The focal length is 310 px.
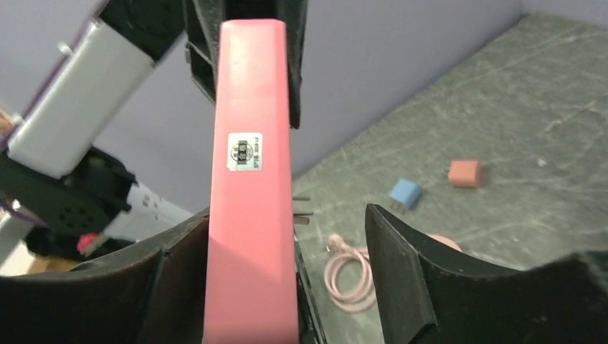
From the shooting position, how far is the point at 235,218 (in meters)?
0.11

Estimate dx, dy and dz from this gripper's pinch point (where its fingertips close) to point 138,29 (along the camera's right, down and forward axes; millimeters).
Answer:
(-136, -136, 107)

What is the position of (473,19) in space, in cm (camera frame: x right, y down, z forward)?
(36.9, -33.9, 69.3)

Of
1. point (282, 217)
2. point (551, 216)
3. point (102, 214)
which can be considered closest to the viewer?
point (282, 217)

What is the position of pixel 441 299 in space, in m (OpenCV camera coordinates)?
(0.028, 0.028, 0.067)

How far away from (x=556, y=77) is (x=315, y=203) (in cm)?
51.7

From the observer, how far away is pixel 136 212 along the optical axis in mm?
391

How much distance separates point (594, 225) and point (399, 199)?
260mm

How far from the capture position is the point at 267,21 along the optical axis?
0.15 meters

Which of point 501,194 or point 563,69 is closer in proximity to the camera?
point 501,194

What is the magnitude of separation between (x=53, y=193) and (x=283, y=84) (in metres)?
0.33

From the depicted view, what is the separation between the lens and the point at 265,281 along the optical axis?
10.2 cm

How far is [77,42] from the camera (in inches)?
10.74

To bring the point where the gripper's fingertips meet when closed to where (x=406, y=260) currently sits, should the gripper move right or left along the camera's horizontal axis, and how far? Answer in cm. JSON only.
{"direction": "right", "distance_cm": 3.3}

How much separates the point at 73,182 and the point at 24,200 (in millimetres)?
45

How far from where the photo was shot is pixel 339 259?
1.851ft

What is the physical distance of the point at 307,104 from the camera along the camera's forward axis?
2.340ft

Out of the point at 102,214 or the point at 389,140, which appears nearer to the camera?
the point at 102,214

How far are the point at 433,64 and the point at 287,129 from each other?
715 mm

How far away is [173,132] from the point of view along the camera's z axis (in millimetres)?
675

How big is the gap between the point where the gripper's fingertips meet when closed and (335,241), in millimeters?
439

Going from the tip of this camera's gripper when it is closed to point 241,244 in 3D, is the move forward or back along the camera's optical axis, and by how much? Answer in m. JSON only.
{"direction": "back", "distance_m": 0.044}

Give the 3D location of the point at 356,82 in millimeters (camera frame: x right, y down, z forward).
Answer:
(108, -202, 710)

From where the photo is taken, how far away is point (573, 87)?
523mm

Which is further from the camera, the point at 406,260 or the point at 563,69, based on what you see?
the point at 563,69

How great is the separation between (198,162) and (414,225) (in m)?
0.50

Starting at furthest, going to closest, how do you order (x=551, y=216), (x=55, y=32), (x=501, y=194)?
(x=55, y=32) > (x=501, y=194) > (x=551, y=216)
